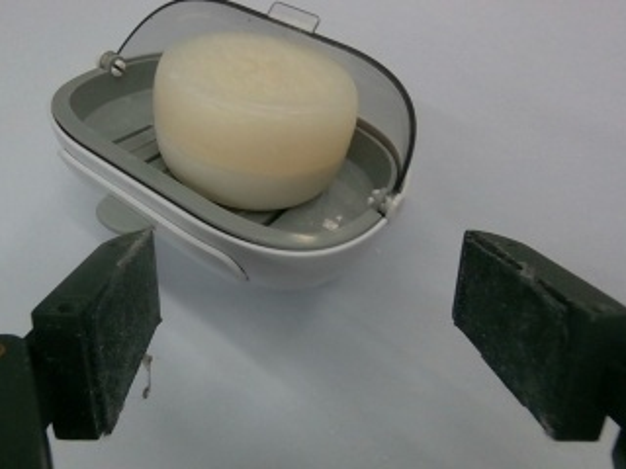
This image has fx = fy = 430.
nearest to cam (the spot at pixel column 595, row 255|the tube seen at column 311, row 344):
Not found
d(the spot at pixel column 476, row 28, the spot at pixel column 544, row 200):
10 centimetres
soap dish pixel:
column 182, row 221
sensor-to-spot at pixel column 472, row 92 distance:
20 centimetres
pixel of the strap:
Not in this picture
